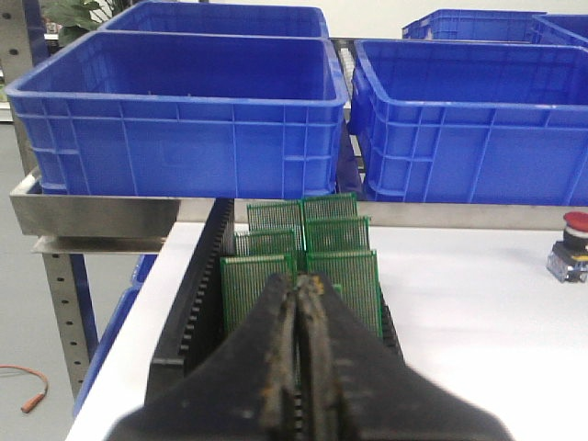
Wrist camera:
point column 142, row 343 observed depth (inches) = 16
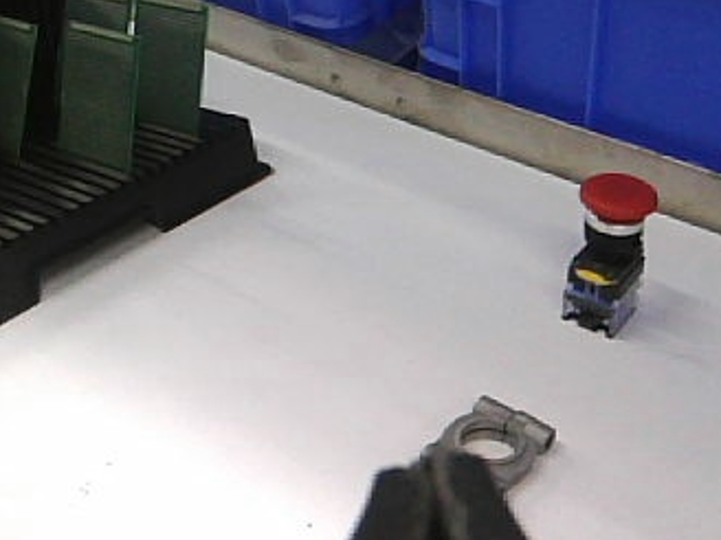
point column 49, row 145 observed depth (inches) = 25
